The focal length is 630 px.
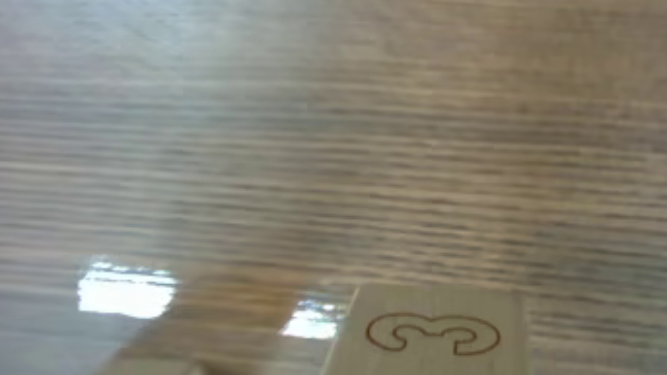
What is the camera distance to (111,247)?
18.2 centimetres

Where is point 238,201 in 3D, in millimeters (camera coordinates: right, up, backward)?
(-23, -4, -166)

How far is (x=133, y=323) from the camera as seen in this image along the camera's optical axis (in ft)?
0.62

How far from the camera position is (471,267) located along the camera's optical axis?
15.5 cm

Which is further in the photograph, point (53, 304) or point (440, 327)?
point (53, 304)

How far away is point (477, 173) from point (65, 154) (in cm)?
10.7

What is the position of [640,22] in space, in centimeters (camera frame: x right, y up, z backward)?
(6.4, 3.5, -12.5)

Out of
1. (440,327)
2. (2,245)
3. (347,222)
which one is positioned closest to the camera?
(440,327)

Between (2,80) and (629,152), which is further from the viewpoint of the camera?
(2,80)

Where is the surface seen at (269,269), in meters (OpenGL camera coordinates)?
(-0.016, -0.022, -0.171)

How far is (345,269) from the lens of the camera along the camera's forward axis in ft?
0.54

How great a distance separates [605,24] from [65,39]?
4.98 inches

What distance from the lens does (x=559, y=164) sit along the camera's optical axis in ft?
0.46

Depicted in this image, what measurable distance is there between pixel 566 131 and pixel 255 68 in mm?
73

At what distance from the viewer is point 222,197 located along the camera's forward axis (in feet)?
0.55

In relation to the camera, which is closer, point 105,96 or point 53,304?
point 105,96

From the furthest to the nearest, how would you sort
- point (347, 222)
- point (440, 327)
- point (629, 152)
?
point (347, 222)
point (629, 152)
point (440, 327)

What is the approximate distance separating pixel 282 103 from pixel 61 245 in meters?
0.08

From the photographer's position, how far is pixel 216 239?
17.2cm

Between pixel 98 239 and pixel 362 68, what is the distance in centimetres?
9.0

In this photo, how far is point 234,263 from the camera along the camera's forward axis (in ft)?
0.57

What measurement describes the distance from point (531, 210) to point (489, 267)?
18mm

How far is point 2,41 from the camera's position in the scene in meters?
0.17
